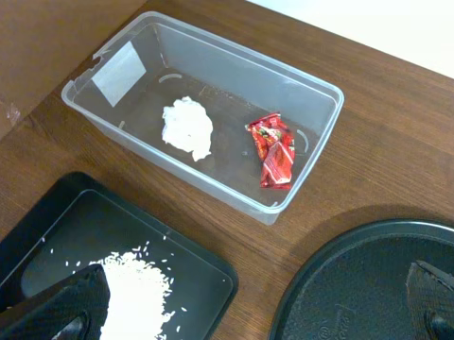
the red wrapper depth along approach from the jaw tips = 0.344 metres
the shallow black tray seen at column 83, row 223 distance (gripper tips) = 0.385 metres
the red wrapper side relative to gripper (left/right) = right
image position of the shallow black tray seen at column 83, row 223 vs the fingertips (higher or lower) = higher
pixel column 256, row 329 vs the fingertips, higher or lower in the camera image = lower
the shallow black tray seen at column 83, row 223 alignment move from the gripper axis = left 0.232 metres / down 0.167 metres
